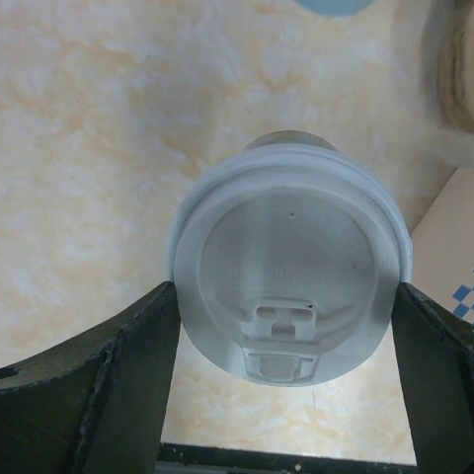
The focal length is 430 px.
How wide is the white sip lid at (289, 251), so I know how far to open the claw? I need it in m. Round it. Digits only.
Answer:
0.08
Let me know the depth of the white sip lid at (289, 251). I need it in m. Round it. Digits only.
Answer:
0.14
